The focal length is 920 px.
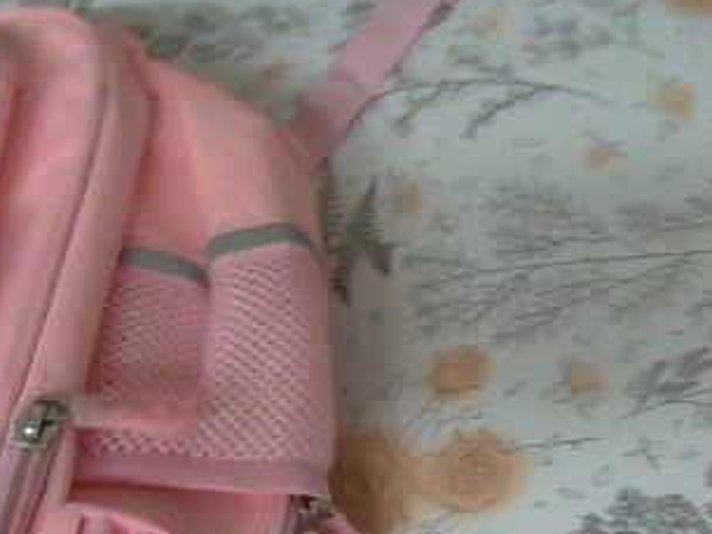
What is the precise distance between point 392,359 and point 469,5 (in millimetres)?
176

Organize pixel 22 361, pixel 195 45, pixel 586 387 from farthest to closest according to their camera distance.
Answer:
pixel 195 45 → pixel 586 387 → pixel 22 361

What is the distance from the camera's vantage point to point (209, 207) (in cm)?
31.8

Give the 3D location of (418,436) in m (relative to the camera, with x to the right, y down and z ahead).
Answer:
(0.022, 0.060, 0.320)

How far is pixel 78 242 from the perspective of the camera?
0.29 meters

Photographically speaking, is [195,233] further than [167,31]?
No

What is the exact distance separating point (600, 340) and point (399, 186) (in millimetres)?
108

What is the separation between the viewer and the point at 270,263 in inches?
11.80

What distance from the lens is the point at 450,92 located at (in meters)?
0.40

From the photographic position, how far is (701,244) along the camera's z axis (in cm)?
33.2

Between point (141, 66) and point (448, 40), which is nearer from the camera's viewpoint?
point (141, 66)

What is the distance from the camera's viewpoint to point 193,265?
1.013 ft

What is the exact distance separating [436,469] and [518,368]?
47 mm

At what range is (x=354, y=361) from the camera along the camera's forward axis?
342 millimetres

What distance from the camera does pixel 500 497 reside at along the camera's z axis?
30.1cm

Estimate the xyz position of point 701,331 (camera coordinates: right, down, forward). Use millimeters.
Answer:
(123, 22, 314)

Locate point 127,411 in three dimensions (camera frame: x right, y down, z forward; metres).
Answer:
(-0.062, 0.040, 0.259)

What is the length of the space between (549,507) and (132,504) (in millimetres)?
132

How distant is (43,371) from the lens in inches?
10.15

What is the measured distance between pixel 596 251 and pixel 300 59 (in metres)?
0.17

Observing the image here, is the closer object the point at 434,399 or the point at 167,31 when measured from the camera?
the point at 434,399

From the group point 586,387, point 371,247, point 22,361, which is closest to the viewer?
point 22,361

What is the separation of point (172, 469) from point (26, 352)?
1.96 inches
